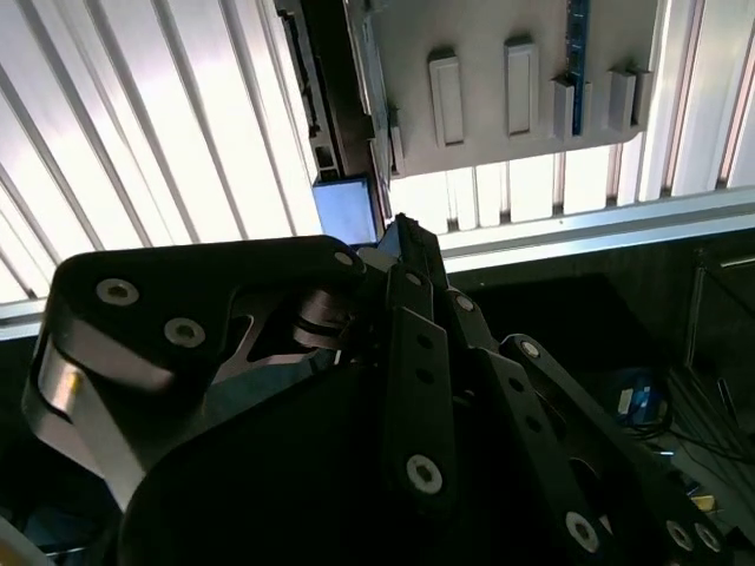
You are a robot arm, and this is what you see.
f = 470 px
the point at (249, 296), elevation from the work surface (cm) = 24.3
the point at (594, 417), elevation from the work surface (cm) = 25.0
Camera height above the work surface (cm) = 32.0
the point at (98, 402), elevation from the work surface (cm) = 27.1
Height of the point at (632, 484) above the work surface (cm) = 26.8
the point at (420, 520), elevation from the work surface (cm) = 28.7
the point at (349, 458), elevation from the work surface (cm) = 27.6
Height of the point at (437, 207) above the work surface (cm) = 0.0
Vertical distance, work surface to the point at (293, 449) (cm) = 27.7
